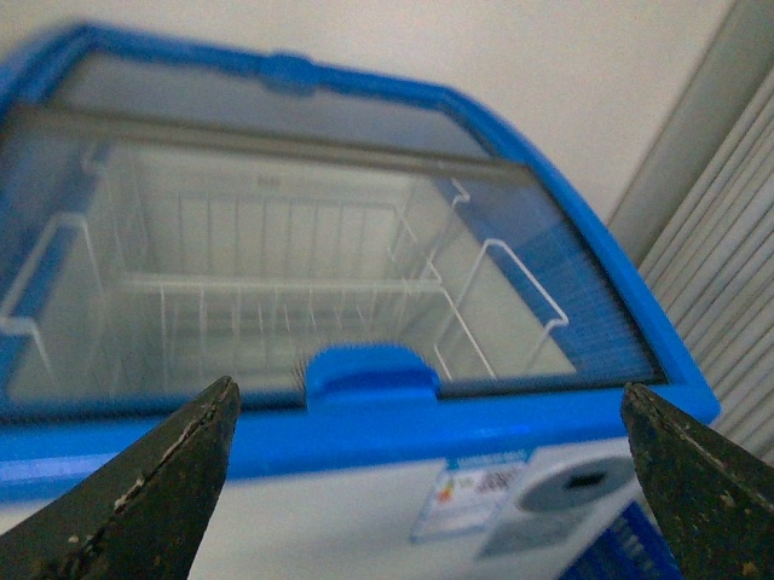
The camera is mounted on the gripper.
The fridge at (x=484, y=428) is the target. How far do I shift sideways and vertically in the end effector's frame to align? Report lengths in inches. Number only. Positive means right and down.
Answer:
[1.9, 5.5]
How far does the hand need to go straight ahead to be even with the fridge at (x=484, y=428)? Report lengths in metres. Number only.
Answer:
0.129
